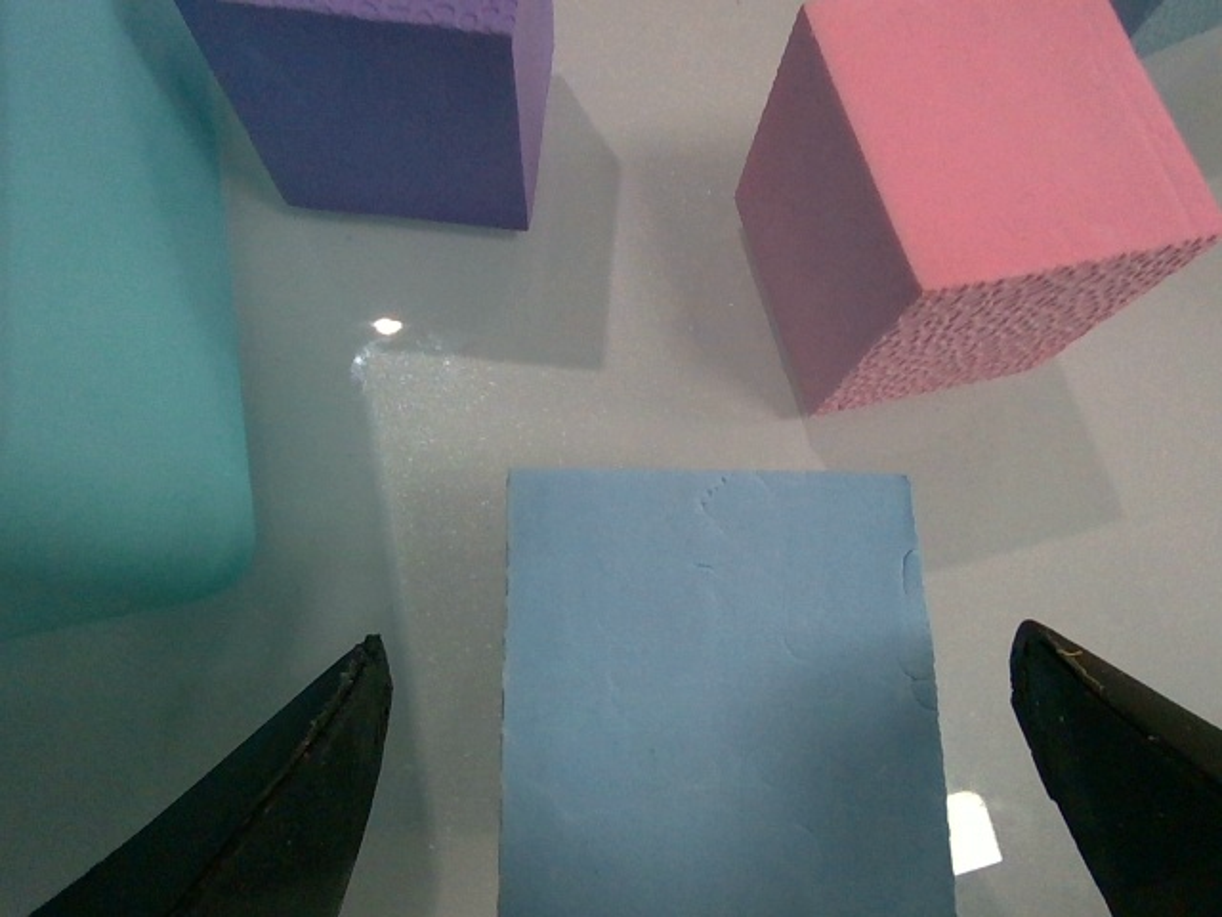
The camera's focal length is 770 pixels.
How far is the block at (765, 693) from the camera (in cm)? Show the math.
Real span ≈ 5.7 cm
Opposite edges: (505, 693), (934, 693)
Span in the image = 934 − 505 = 429 px
Depth = focal length × real span / span in the image = 770 × 5.7 / 429 = 10.2 cm
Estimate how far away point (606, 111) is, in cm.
20.5
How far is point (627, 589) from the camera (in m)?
0.103
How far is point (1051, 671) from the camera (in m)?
0.091
